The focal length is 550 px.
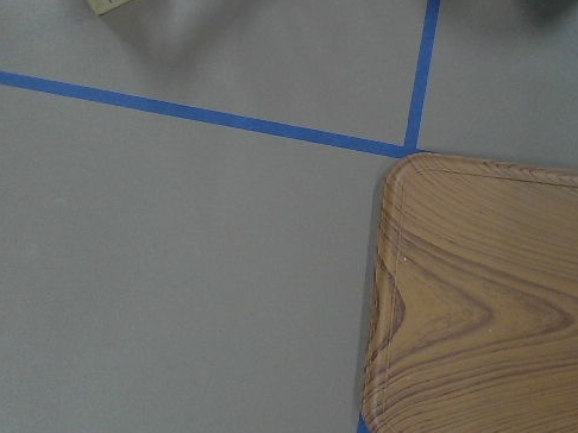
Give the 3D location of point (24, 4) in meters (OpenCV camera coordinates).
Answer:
(-0.206, -0.165, 0.430)

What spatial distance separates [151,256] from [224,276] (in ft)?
0.184

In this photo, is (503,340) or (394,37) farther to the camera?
(394,37)

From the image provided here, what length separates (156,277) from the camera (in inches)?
16.28

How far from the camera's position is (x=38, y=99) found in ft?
1.390

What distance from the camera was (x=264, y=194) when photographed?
41.9 centimetres

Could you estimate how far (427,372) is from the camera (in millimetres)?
399

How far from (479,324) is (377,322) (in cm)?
7.5

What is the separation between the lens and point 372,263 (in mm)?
416

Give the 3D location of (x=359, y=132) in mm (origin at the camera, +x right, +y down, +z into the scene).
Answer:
(55, -65, 424)

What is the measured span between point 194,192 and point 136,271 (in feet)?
0.239

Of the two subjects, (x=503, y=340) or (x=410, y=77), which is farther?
(x=410, y=77)

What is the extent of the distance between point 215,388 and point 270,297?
76 millimetres

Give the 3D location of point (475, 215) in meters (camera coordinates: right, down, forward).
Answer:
(0.138, 0.000, 0.408)

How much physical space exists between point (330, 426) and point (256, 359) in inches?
2.82

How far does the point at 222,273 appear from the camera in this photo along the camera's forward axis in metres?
0.414

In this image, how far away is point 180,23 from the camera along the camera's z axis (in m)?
0.430

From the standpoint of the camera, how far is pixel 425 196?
409 millimetres

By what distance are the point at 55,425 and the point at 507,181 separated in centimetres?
37.4

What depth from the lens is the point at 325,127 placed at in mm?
424
